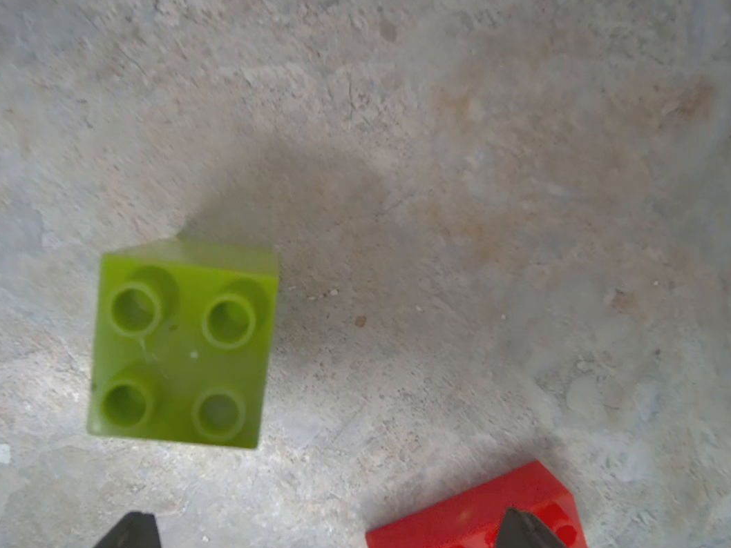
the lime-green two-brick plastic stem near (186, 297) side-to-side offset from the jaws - Left: 1.1 inches
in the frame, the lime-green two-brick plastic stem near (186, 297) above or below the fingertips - Above
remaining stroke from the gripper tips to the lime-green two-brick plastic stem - 0.6 inches
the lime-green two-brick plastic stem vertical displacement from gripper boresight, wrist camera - Up: 1.7 inches
